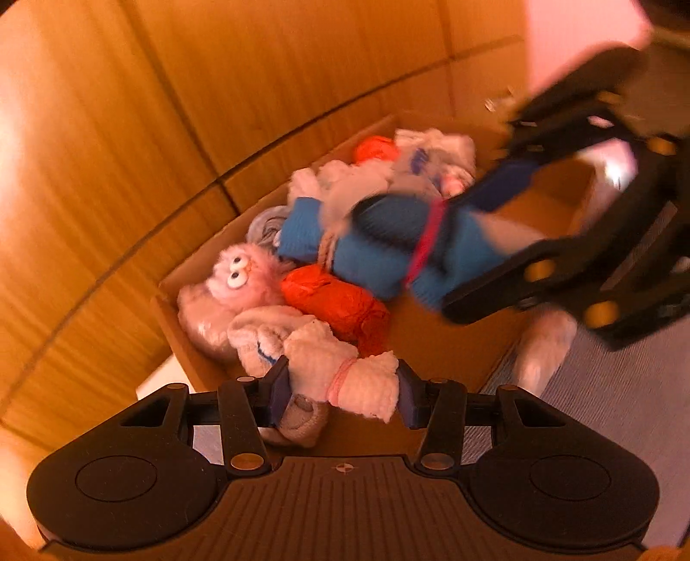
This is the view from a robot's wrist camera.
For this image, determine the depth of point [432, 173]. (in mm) From where the picture was taken, point [432, 173] is about 245 mm away.
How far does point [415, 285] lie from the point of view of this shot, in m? Along the camera's viewing axis, point [415, 285] is 0.132 m out.
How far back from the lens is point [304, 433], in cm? Seen from the camera, point [304, 433] lies at a depth of 15.9 cm.
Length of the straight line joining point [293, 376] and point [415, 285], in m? The distance separating point [293, 376] and point [415, 285] is roughly 0.066 m.
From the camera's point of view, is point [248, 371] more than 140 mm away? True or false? True
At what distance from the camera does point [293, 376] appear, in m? The z-distance from the camera to point [293, 376] is 0.141 m.
